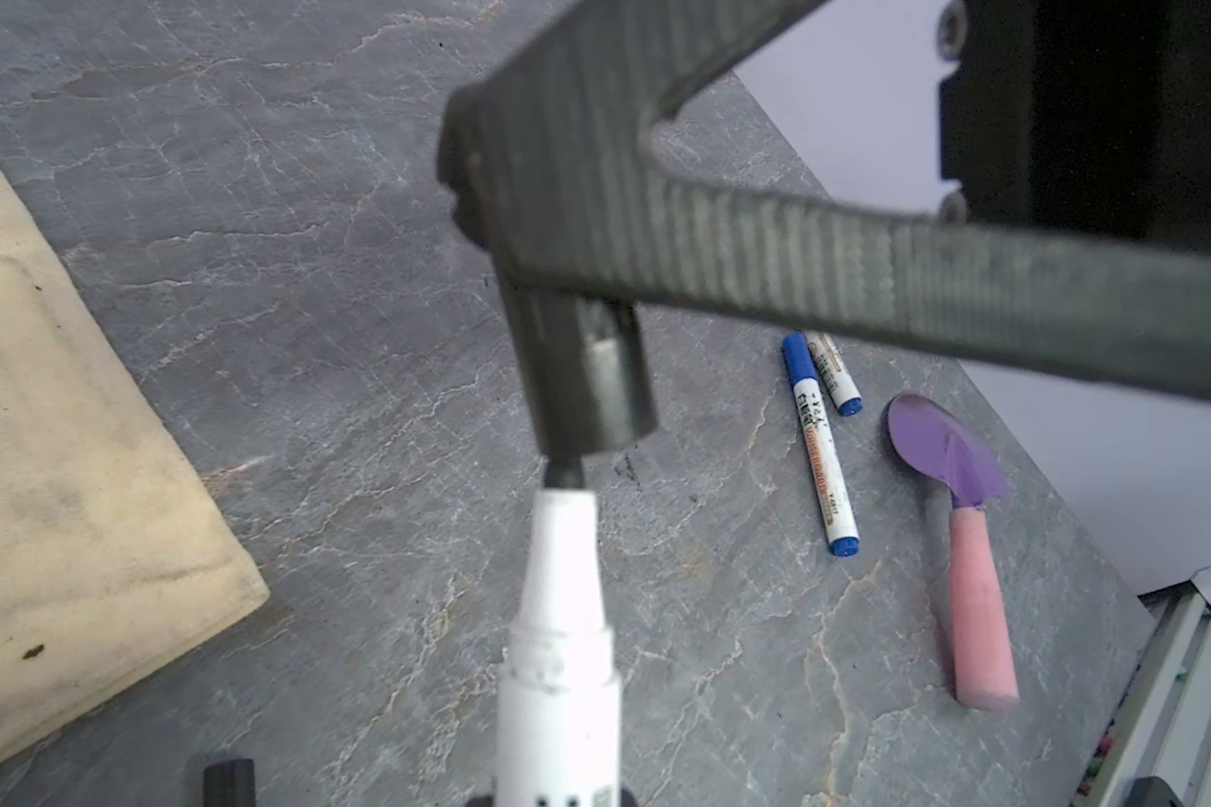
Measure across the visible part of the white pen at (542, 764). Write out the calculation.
Actual span: about 1.2 cm
Edge pixels: (497, 764), (618, 766)
Span in pixels = sqrt((618 - 497)^2 + (766 - 764)^2) = 121 px
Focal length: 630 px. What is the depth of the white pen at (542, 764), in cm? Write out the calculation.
Distance = focal length * actual span / span in pixels = 630 * 1.2 / 121 = 6.2 cm
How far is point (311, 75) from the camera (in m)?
0.334
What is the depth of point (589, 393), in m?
0.062
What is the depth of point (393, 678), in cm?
21.5
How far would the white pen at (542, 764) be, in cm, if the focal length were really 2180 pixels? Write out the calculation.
Distance = focal length * actual span / span in pixels = 2180 * 1.2 / 121 = 21.6 cm
